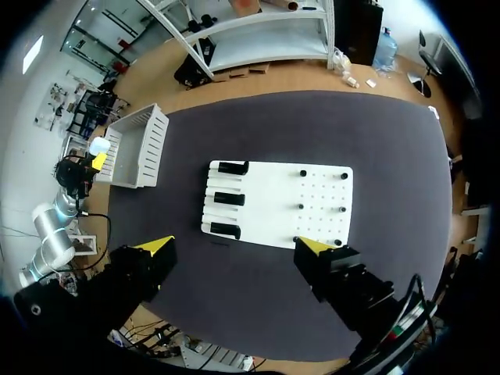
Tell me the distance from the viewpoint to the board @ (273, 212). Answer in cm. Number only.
30.1
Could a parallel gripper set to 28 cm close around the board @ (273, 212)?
Yes
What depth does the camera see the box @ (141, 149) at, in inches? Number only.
14.1
